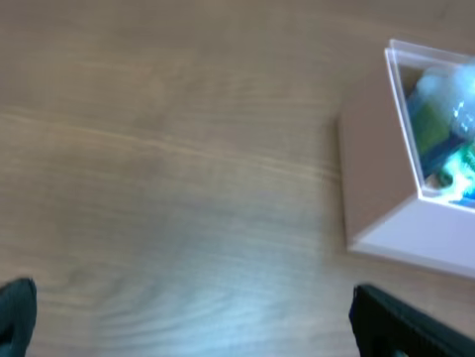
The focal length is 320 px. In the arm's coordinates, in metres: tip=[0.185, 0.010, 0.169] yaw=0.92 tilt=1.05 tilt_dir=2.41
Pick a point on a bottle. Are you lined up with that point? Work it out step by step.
Bottle: pixel (455, 95)
Where the gripper would land, going straight down: (162, 353)
Gap right in the image ≈ 0.239 m
Gap up in the image ≈ 0.192 m
Image right, in the arm's axes = (cos(yaw), sin(yaw)) = (cos(0.92), sin(0.92)) = (0.606, 0.796)
Image up, in the arm's axes = (-sin(yaw), cos(yaw)) = (-0.796, 0.606)
Move = gap right × image right + gap up × image up = 0.239 × (0.606, 0.796) + 0.192 × (-0.796, 0.606) = (-0.008, 0.307) m
Target = tip + move = (0.185, 0.010) + (-0.008, 0.307) = (0.177, 0.317) m
Distance to move = √((-0.008)² + 0.307²) = 0.307 m
Lined up (within 0.02 m)? 0.307 ≥ 0.02, so no
